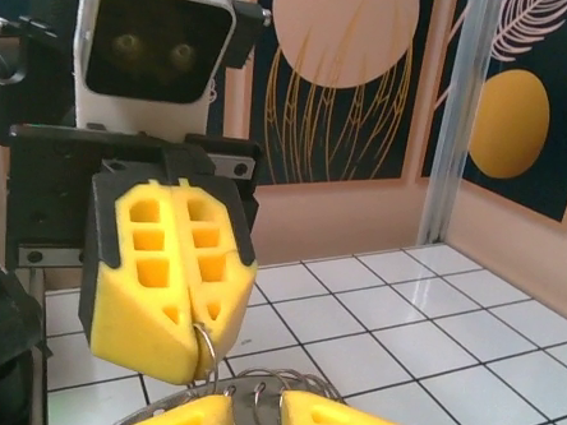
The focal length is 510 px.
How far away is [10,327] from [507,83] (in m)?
0.815

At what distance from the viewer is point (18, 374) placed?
0.434 metres

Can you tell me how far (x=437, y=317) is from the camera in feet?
2.365

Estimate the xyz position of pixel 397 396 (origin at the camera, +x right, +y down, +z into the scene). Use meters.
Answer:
(0.126, 0.203, 0.559)

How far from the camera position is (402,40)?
33.72 inches

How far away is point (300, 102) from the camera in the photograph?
0.825 metres

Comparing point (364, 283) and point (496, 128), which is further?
point (496, 128)

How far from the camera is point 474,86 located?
915 millimetres

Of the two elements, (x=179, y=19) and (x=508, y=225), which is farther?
(x=508, y=225)

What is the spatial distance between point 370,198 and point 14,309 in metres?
0.673

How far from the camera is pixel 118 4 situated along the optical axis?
14.0cm

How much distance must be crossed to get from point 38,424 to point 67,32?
1.291 feet

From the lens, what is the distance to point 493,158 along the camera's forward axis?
0.903 meters

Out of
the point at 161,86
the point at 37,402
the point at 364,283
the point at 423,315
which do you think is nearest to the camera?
the point at 161,86

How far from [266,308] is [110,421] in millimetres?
276

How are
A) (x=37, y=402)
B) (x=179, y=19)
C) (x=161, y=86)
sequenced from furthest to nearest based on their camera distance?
1. (x=37, y=402)
2. (x=161, y=86)
3. (x=179, y=19)

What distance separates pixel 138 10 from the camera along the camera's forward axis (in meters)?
0.144

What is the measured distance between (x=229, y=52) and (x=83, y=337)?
524 mm

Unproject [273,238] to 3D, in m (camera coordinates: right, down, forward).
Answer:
(-0.018, 0.046, 0.897)

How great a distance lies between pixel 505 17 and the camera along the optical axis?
2.814ft

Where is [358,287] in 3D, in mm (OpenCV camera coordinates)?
(113, 116, 777)

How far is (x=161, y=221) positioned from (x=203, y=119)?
2.33 inches

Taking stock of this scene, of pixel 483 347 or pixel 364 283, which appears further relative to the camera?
pixel 364 283
